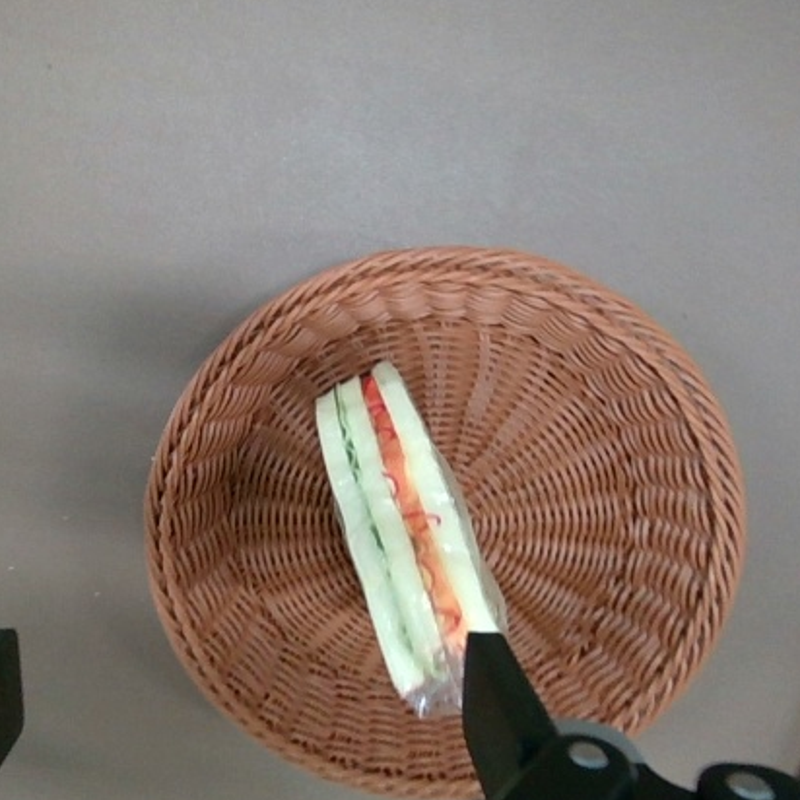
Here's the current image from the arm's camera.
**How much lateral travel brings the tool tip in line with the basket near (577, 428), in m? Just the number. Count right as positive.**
0.157

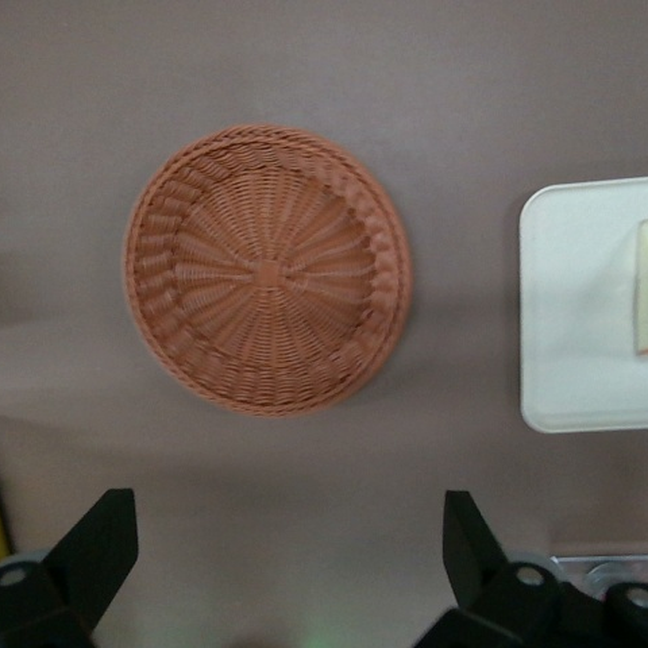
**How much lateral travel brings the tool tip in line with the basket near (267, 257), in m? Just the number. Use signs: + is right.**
-0.055

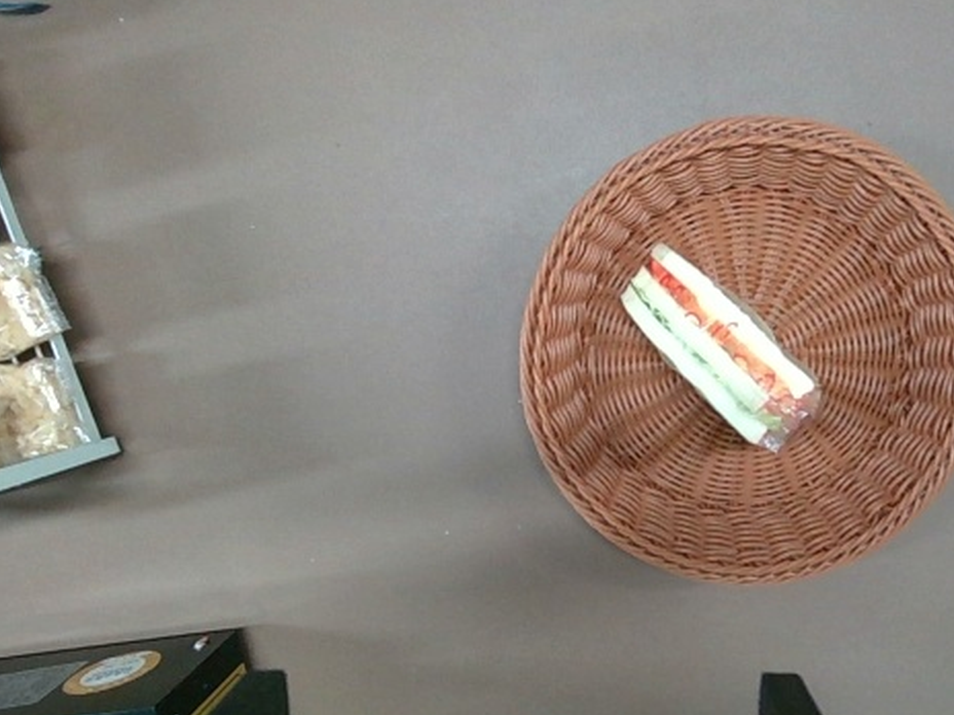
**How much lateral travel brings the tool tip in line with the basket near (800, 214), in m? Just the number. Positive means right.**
0.153

